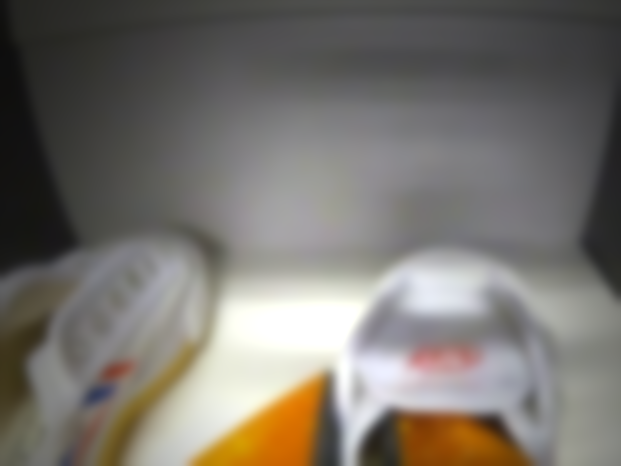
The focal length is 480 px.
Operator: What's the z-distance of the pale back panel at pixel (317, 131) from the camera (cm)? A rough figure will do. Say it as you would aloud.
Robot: twenty-four centimetres
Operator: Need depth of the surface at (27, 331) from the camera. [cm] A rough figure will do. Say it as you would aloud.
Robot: sixteen centimetres
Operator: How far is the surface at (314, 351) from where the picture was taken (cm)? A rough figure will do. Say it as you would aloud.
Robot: twenty-three centimetres
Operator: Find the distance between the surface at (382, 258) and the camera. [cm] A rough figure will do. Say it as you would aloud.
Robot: twenty-nine centimetres
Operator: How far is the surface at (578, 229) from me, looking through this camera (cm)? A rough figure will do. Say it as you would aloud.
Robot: twenty-seven centimetres
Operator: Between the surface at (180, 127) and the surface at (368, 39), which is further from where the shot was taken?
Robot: the surface at (180, 127)
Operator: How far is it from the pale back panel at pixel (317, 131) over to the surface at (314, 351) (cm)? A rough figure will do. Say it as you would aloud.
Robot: thirteen centimetres
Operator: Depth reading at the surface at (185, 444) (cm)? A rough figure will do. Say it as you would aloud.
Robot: nineteen centimetres
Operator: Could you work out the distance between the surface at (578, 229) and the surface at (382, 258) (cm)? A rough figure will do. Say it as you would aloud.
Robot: thirteen centimetres
